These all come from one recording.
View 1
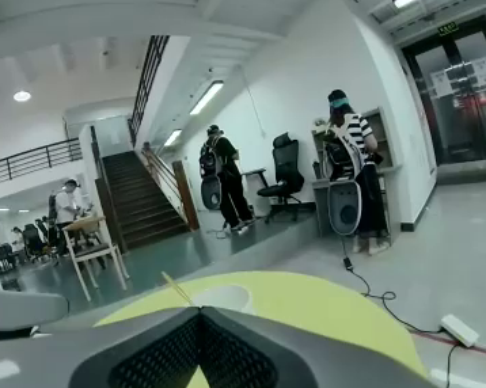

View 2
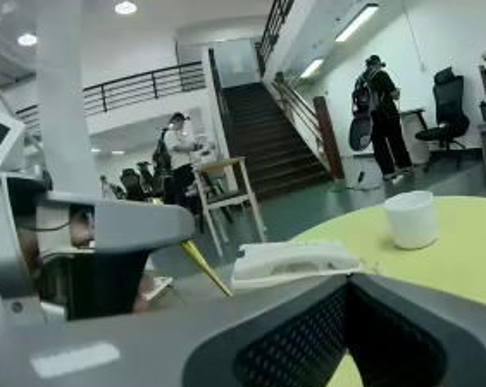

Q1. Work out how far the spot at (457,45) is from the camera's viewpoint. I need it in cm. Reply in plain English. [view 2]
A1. I'd estimate 198 centimeters.

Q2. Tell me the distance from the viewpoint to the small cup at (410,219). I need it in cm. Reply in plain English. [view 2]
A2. The depth is 42 centimeters.

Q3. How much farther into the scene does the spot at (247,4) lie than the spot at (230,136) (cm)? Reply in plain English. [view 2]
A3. Estimated 347 centimeters.

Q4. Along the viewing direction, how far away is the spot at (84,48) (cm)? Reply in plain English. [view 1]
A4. I'd say 457 centimeters.

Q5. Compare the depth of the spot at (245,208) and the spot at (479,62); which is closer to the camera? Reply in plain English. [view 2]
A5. That's the spot at (479,62).

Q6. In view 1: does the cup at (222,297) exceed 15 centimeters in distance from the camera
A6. yes

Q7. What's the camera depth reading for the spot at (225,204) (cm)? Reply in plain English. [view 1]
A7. It's roughly 305 centimeters from the lens.

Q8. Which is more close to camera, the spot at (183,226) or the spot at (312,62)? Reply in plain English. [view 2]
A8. I'd say the spot at (183,226).

